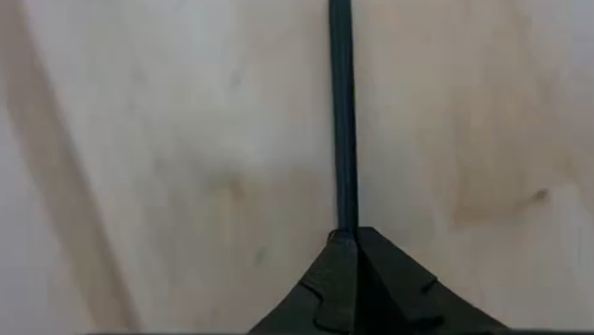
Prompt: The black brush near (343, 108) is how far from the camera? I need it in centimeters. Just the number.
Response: 11.1

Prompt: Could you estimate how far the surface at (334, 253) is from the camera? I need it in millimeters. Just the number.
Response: 88

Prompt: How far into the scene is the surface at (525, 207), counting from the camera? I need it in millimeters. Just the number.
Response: 116

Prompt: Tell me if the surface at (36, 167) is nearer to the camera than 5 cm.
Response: no

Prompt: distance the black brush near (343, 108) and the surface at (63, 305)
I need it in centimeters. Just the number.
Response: 8.6

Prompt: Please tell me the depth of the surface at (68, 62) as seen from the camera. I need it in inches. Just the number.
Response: 4.2

